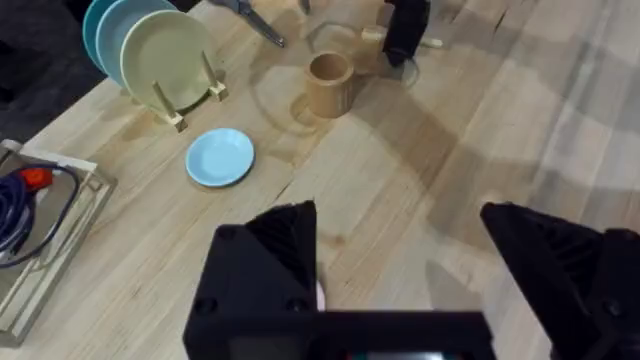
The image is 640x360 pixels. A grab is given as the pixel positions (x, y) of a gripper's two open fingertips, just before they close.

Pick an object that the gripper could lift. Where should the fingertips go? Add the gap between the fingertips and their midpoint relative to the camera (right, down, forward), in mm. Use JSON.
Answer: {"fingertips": [[296, 88], [361, 86]], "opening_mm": 79, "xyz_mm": [14, -117, 444]}

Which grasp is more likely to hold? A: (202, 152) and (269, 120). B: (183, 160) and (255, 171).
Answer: B

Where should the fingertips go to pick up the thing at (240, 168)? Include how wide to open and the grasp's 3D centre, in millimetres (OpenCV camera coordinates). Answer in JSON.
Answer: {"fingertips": [[185, 176], [256, 143]], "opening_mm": 90, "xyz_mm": [-112, -28, 429]}

